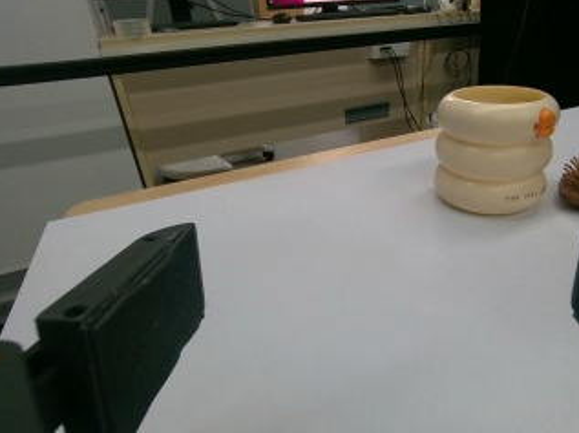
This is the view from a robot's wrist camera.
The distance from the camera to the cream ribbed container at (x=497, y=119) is 315 mm.
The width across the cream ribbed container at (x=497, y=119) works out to 99 mm.
